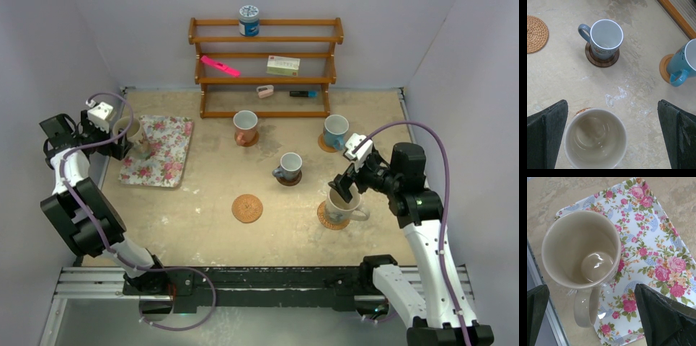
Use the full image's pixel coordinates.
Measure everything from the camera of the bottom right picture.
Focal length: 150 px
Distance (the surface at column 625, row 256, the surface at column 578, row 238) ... 13 cm.
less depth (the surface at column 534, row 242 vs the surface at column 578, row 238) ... The surface at column 578, row 238.
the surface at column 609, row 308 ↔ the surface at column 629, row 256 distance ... 11 cm.
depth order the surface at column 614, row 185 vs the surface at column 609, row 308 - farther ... The surface at column 614, row 185.
